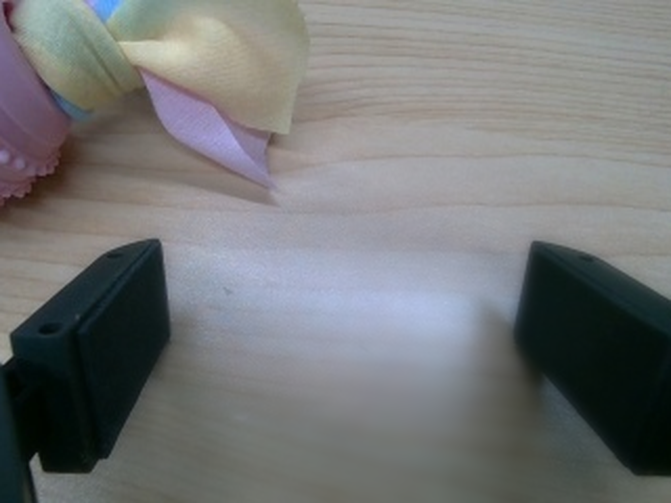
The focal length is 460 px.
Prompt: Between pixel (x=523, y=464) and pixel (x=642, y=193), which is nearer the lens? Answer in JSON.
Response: {"value": "pixel (x=523, y=464)"}

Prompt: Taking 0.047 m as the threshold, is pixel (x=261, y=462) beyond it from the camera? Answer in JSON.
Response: {"value": true}

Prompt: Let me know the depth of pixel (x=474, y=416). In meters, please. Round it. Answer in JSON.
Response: {"value_m": 0.10}

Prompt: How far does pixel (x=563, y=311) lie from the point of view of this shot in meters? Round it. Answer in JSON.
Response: {"value_m": 0.08}

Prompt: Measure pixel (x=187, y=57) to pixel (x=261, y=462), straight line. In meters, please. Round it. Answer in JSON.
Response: {"value_m": 0.09}

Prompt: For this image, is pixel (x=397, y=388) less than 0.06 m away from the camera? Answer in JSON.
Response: {"value": false}

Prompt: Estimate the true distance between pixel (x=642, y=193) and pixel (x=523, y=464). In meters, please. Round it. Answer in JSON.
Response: {"value_m": 0.08}

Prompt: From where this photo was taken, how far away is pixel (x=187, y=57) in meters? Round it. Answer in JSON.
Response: {"value_m": 0.10}

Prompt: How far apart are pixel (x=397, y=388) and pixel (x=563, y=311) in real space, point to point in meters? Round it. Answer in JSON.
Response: {"value_m": 0.04}

